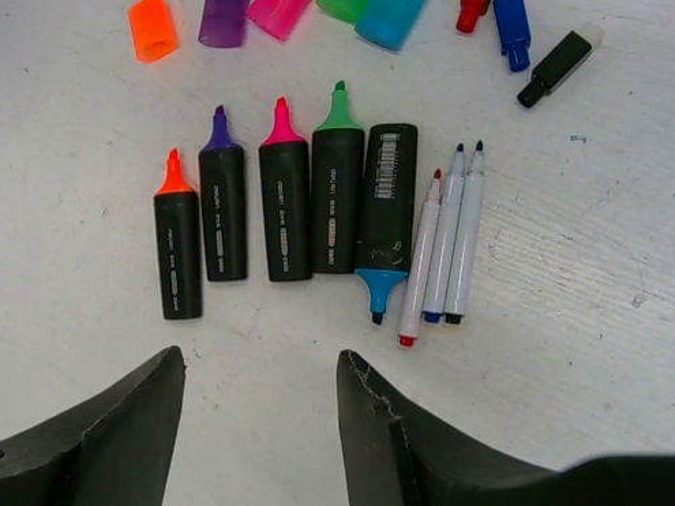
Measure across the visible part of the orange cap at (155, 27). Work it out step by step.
True size ≈ 2.5 cm
Opposite edges: (132, 34), (172, 23)
Size in the image = √((172 - 132)² + (34 - 23)²) = 41 px
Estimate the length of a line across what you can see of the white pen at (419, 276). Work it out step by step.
True size ≈ 8.7 cm
Opposite edges: (407, 345), (438, 170)
Size in the image = √((438 - 407)² + (345 - 170)²) = 178 px
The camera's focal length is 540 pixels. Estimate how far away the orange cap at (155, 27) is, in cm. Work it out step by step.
Distance = focal length × true size / size in the image = 540 × 2.5 / 41 = 32.9 cm
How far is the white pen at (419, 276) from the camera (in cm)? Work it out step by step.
Distance = focal length × true size / size in the image = 540 × 8.7 / 178 = 26.4 cm
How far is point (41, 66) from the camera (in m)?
0.366
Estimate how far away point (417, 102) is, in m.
0.269
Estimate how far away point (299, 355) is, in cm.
29.3
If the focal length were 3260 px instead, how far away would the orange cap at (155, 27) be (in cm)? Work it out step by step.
Distance = focal length × true size / size in the image = 3260 × 2.5 / 41 = 198.8 cm
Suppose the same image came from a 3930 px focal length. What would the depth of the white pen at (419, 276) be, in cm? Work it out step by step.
Distance = focal length × true size / size in the image = 3930 × 8.7 / 178 = 192.1 cm
